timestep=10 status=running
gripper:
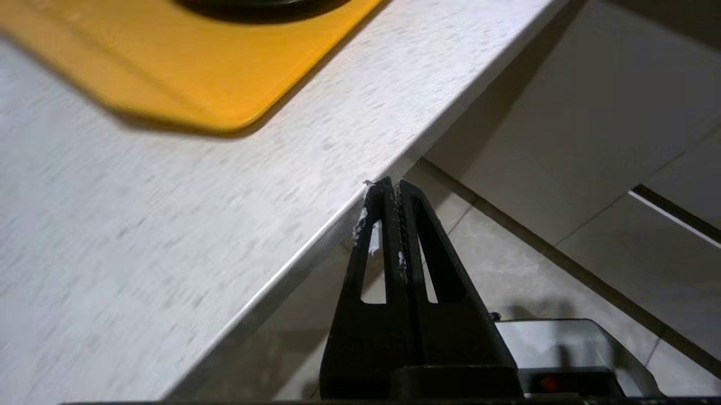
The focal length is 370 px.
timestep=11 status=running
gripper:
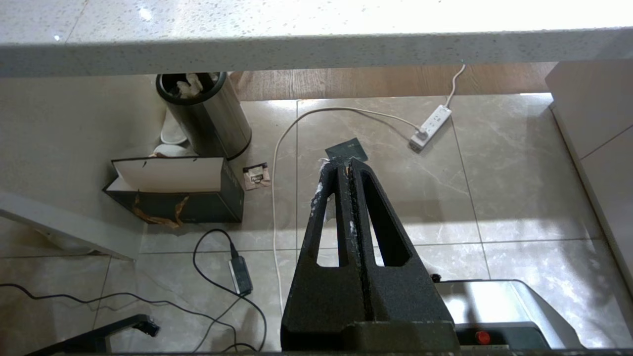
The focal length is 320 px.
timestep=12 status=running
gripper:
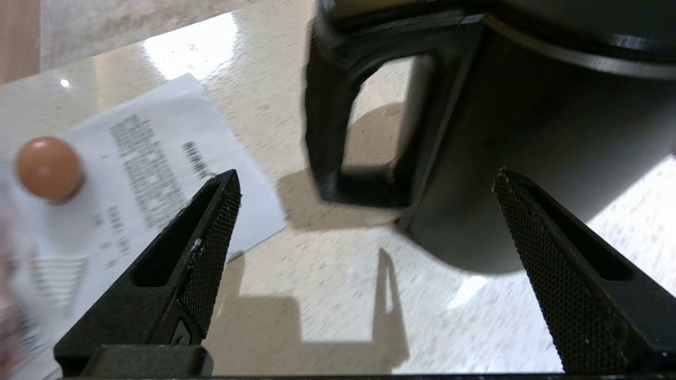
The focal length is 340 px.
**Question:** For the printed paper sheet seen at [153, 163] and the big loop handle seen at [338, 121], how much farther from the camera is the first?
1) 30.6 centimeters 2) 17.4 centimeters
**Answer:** 2

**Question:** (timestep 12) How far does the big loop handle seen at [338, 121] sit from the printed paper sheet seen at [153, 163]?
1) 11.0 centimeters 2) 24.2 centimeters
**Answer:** 2

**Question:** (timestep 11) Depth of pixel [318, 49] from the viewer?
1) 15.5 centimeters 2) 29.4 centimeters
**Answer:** 2

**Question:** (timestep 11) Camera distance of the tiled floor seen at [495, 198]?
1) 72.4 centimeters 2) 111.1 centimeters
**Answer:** 2

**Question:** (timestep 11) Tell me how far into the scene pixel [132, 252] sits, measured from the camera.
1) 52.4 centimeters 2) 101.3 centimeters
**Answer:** 2

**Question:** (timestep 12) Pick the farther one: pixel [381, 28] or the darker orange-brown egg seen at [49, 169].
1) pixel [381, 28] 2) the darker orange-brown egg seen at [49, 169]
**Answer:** 2

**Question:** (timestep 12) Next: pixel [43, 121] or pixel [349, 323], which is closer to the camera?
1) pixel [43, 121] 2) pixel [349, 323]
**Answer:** 2

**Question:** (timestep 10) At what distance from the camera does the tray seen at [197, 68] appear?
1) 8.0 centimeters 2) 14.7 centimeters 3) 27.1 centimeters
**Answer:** 3

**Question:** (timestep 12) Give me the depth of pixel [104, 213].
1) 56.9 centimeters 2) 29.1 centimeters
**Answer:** 2

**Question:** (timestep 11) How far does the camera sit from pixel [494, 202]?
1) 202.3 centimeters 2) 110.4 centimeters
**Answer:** 2

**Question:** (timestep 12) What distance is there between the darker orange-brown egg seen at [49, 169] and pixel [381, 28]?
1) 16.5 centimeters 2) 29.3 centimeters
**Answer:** 2

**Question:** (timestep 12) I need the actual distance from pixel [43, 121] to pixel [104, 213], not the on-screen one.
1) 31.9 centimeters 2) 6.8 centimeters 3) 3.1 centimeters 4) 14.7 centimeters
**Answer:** 4

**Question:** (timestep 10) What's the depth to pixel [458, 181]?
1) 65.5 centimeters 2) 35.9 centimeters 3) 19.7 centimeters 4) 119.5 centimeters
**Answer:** 4

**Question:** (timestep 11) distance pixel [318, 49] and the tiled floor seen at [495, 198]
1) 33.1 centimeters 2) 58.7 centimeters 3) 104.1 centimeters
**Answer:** 3

